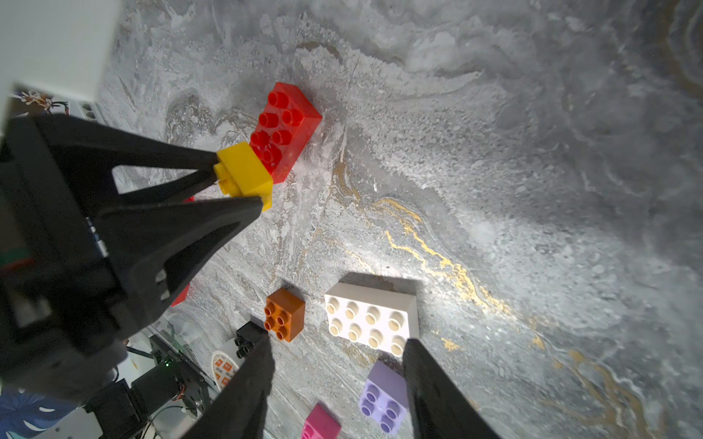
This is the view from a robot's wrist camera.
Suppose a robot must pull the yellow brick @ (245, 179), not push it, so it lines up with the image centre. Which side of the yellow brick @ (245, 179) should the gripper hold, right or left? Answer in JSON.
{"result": "right"}
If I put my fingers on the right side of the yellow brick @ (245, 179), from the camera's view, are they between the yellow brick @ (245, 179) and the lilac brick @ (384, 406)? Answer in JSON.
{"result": "yes"}
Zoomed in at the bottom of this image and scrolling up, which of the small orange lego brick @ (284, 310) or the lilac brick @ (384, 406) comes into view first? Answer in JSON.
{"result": "the lilac brick"}
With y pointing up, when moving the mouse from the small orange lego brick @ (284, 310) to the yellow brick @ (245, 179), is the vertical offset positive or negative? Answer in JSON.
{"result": "positive"}
